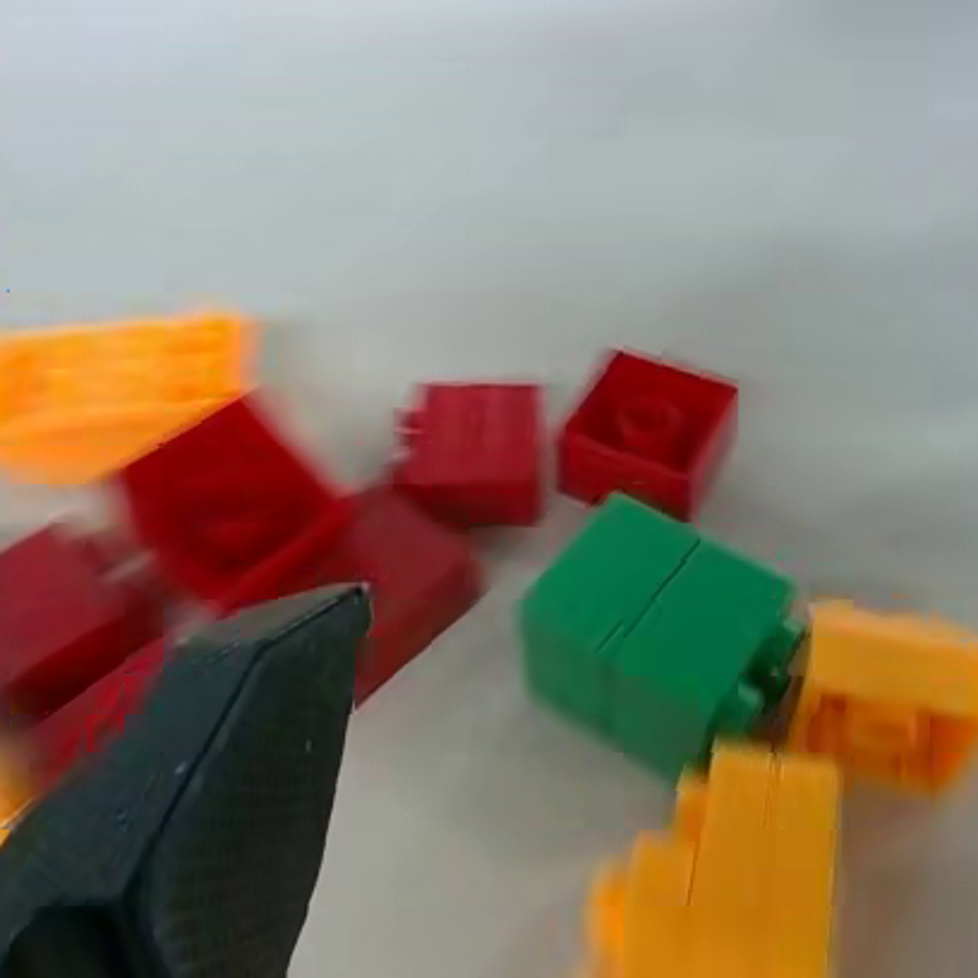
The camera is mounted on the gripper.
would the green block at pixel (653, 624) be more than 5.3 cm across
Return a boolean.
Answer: false
